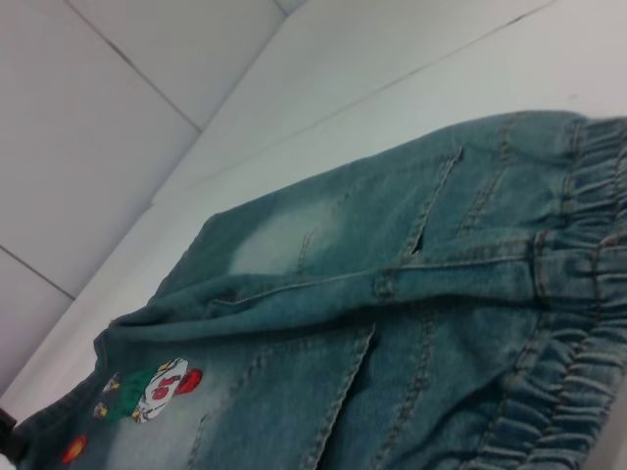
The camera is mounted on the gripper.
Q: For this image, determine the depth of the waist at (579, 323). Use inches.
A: about 9.8 in
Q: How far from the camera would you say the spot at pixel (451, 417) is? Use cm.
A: about 26.4 cm
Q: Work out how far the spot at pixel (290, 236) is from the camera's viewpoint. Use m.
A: about 0.523 m
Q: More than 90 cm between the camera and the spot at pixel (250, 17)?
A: yes
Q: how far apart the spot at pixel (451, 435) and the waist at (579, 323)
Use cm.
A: about 7.2 cm
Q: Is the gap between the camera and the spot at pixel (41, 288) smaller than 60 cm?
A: no
